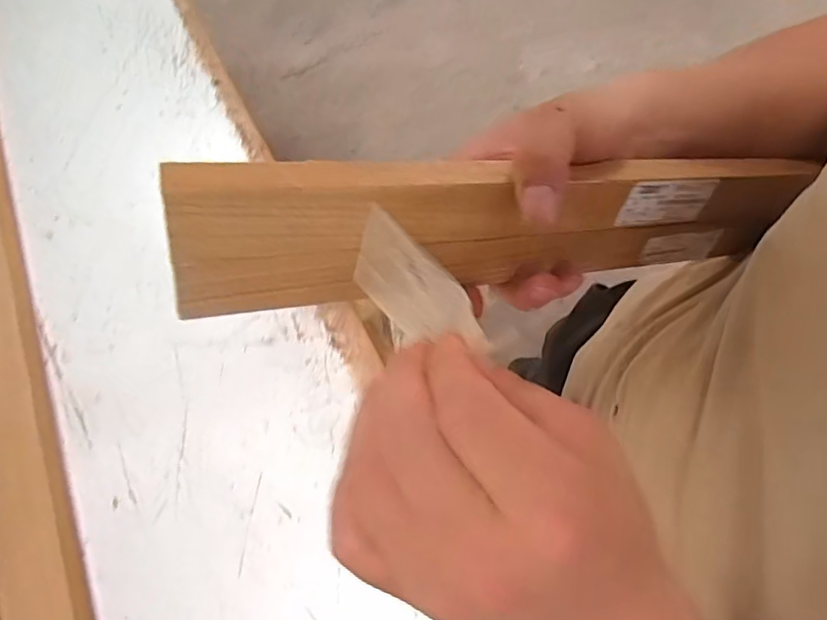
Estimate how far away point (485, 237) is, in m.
0.256
